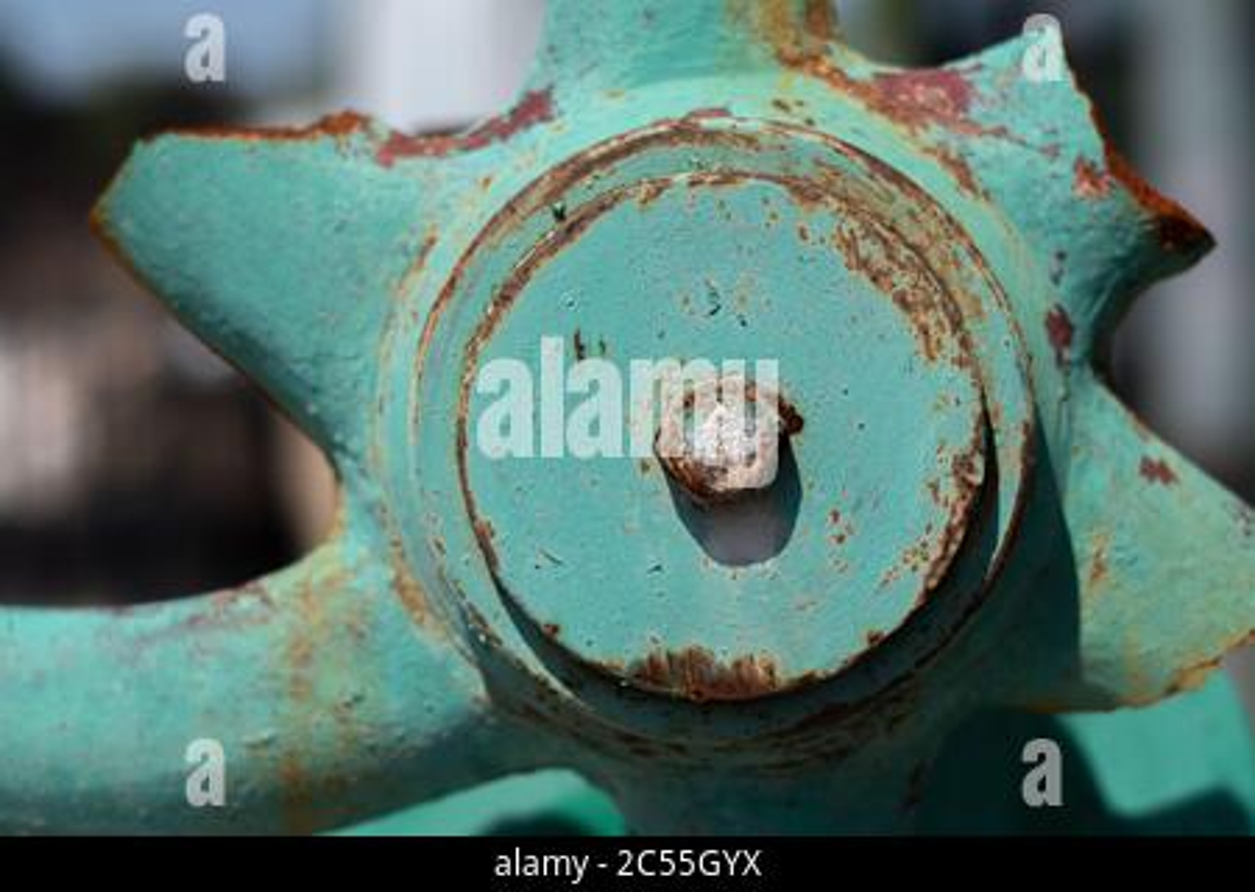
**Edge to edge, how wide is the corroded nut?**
That'd be about 26 millimetres.

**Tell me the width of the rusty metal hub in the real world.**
I'd say 110 millimetres.

